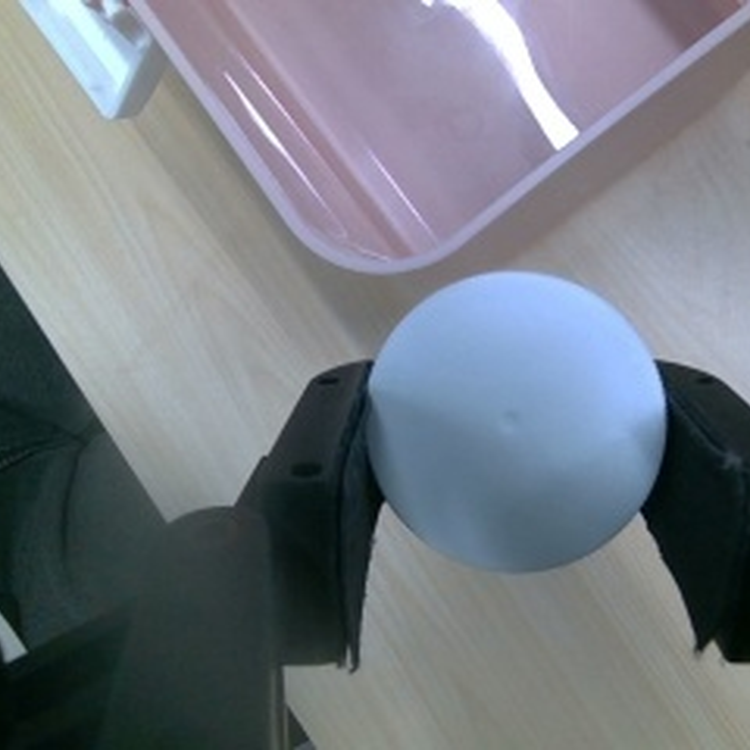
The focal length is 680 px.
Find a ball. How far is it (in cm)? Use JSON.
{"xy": [517, 398], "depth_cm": 8.8}
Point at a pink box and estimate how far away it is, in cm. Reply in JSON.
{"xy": [429, 120], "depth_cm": 26.5}
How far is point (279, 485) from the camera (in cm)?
7.2
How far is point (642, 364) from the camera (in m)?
0.091
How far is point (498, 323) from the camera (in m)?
0.091
